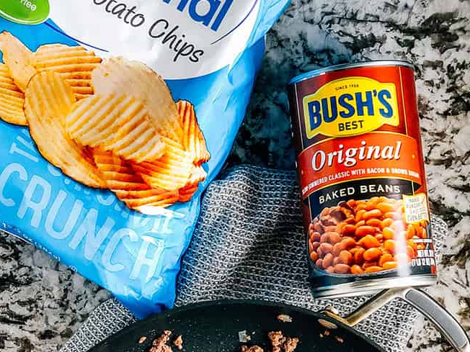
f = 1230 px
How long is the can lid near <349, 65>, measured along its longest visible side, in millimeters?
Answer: 79 millimeters
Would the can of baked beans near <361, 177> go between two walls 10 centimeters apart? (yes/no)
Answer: Yes
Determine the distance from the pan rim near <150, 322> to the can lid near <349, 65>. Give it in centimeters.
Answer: 21.8 centimeters
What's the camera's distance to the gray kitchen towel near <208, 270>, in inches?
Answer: 34.9 inches
